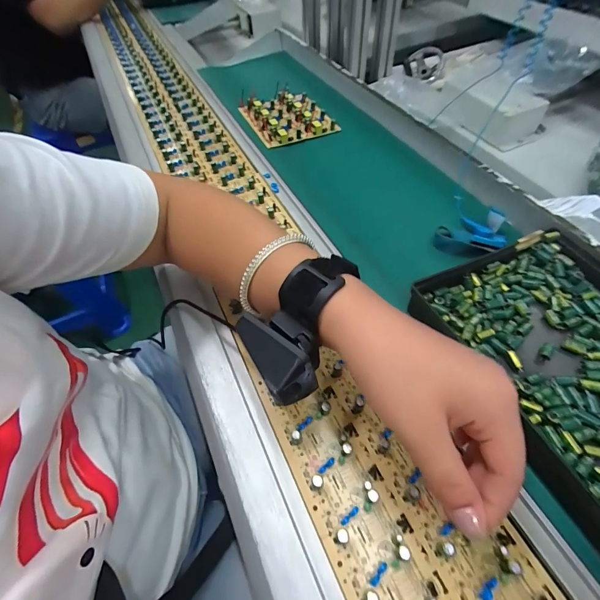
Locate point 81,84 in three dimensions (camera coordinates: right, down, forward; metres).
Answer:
(-0.705, -0.695, 1.114)

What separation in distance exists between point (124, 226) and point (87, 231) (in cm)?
2.4

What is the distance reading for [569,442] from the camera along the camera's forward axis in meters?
0.24

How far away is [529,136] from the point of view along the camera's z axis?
69.5 centimetres

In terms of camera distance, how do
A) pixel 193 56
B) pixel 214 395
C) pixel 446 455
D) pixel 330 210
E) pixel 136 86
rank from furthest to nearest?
pixel 193 56
pixel 136 86
pixel 330 210
pixel 214 395
pixel 446 455

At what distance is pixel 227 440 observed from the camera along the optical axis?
263mm

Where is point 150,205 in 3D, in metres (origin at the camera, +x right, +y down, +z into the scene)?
(-0.112, -0.071, 0.260)

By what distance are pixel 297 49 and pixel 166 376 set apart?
707 millimetres

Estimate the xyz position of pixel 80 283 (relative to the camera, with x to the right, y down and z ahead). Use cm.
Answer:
(-71.5, -5.5, 112.5)

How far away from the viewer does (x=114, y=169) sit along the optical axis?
260 mm

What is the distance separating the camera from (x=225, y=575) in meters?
0.34

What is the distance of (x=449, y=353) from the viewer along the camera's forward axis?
185 millimetres

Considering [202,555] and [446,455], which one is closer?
[446,455]

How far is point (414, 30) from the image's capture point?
1.16 metres

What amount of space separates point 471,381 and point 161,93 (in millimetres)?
756

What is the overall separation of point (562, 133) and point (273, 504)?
870mm

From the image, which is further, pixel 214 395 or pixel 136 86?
pixel 136 86

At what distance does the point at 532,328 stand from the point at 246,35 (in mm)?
1451

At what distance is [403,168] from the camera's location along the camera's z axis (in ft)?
1.51

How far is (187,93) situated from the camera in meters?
0.67

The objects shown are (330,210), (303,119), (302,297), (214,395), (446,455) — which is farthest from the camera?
(303,119)

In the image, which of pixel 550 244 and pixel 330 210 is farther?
pixel 330 210

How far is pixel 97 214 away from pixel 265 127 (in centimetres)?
37.2
